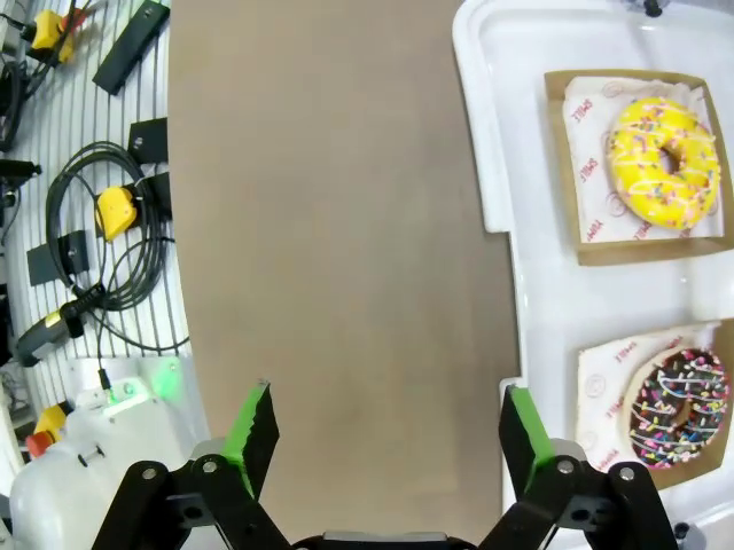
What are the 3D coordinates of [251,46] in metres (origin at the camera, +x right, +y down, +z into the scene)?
(-0.096, -0.196, 0.297)

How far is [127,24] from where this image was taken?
45.4 cm

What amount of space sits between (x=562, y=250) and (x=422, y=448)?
179mm

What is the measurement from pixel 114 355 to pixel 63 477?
0.230 m

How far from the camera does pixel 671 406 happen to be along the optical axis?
223 mm

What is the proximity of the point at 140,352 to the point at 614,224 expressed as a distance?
0.555 metres

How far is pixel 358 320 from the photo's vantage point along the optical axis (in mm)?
300

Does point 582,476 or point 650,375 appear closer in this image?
point 582,476

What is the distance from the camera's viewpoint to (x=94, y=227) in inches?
19.55

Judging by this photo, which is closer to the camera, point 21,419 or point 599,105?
point 599,105

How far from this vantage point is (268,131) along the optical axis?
300 mm

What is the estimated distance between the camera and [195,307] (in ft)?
1.057

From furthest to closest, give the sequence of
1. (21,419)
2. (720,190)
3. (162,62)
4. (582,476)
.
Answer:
(21,419) → (162,62) → (720,190) → (582,476)

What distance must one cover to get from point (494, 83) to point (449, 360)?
20.1cm

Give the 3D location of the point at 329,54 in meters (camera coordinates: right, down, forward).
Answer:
(-0.029, -0.177, 0.287)

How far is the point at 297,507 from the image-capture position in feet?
1.062

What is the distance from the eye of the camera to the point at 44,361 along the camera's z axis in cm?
53.4

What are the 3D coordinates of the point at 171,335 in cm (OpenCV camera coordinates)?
(-25.1, 6.7, 49.0)

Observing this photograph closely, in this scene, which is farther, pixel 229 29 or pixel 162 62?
pixel 162 62

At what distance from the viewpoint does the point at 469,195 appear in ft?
0.916

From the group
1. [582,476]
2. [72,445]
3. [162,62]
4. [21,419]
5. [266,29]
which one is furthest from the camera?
[21,419]

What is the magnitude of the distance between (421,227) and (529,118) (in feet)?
0.362

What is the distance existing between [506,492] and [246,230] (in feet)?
0.921
